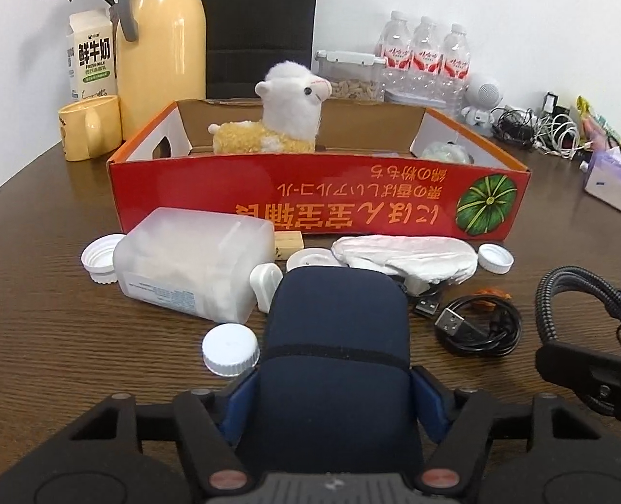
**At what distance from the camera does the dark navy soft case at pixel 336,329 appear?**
150 mm.

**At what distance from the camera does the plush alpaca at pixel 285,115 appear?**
315 mm.

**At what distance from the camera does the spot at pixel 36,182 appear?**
381 mm.

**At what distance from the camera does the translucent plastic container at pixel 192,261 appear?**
184 mm.

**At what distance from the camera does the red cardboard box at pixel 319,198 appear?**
251 mm.

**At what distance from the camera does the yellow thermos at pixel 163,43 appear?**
410 mm.

